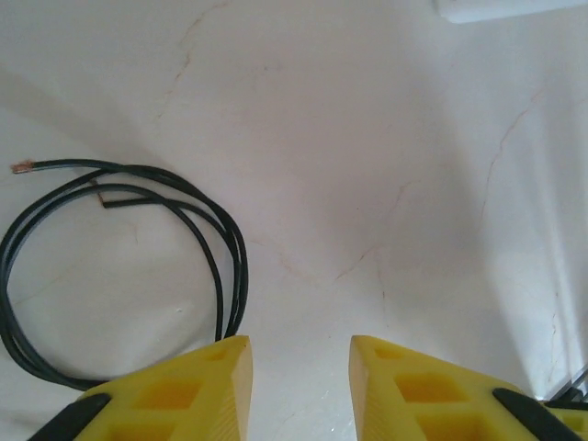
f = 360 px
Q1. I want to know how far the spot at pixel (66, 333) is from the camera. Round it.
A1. 15 cm

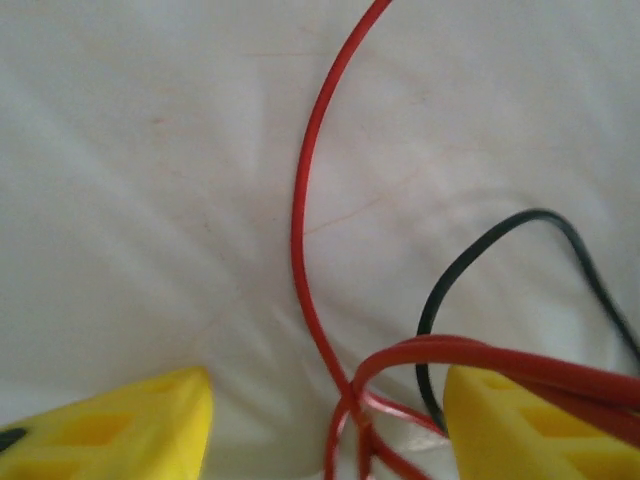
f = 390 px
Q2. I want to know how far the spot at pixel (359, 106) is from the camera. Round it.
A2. 11 cm

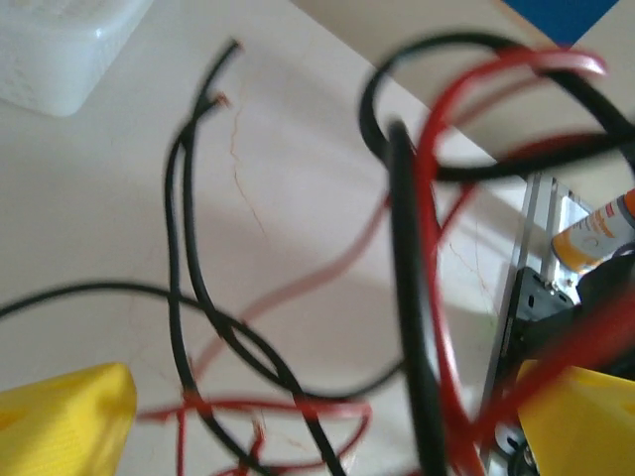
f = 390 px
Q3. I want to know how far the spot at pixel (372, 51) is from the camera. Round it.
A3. 56 cm

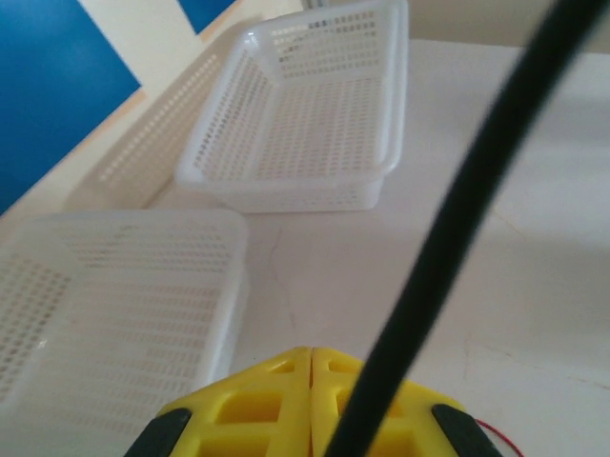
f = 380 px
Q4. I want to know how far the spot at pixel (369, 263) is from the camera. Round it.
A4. 43 cm

